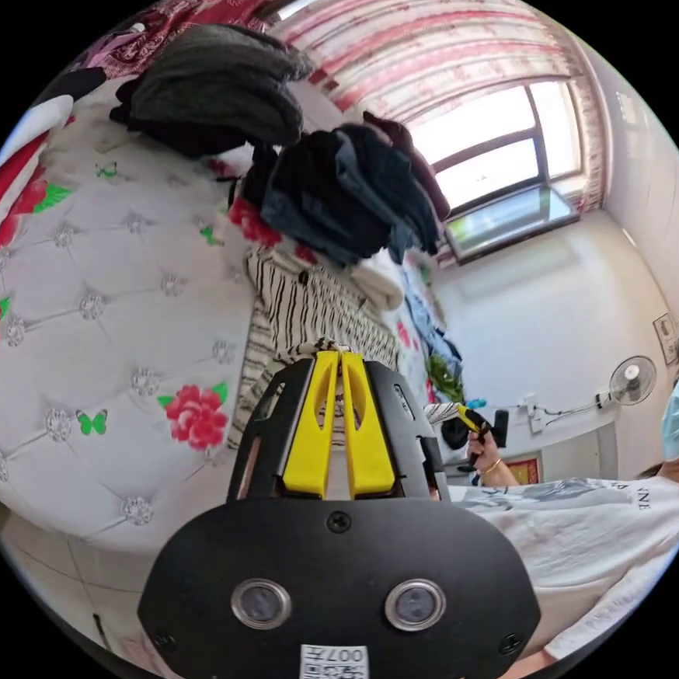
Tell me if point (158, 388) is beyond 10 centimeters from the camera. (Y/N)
Y.
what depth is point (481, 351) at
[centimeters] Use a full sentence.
The distance between the lens and point (481, 351) is 191.5 centimeters.
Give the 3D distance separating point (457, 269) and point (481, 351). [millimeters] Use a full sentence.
A string stretched from point (457, 269) to point (481, 351) would measure 981 millimeters.
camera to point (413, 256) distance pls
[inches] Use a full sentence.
The camera is separated from point (413, 256) by 87.6 inches.
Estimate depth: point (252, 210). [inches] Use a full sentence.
Point (252, 210) sits 17.8 inches from the camera.
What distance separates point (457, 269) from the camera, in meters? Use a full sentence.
In this image, the depth of point (457, 269) is roughly 2.247 meters.
